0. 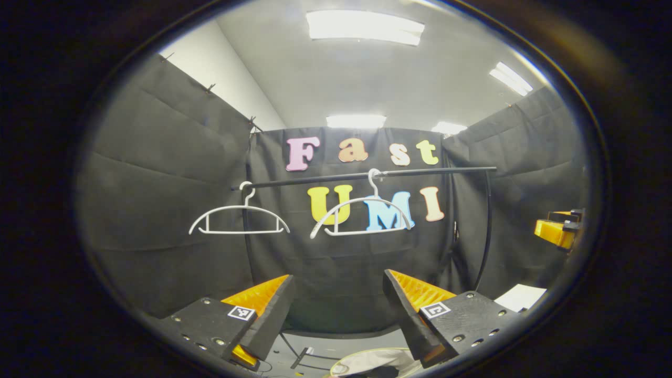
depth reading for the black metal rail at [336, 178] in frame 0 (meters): 0.52
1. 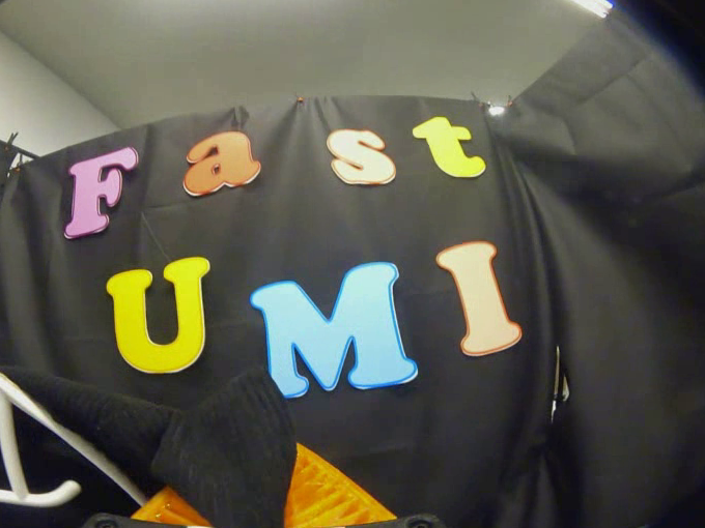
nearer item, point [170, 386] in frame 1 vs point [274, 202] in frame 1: point [170, 386] in frame 1
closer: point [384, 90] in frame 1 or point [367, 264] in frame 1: point [367, 264] in frame 1
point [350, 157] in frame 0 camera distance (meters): 1.35
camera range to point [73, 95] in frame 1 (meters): 1.56
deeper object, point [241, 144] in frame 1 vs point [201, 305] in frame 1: point [241, 144] in frame 1
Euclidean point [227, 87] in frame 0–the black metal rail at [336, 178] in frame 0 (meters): 1.86
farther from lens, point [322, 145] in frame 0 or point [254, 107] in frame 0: point [254, 107] in frame 0
